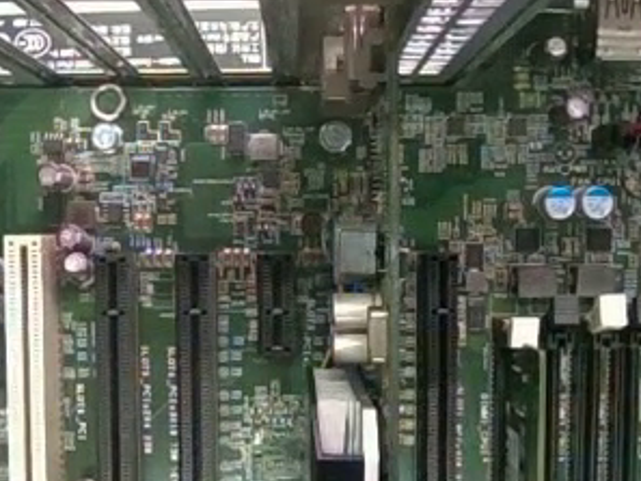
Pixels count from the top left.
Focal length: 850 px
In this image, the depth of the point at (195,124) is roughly 21.8 centimeters.
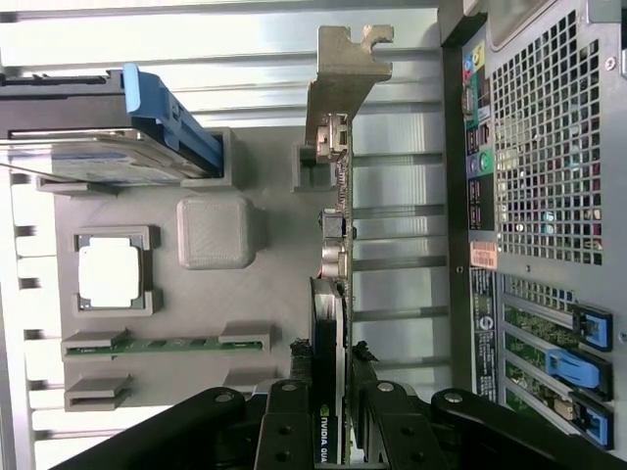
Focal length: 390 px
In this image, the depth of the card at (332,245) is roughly 15.0 centimeters.
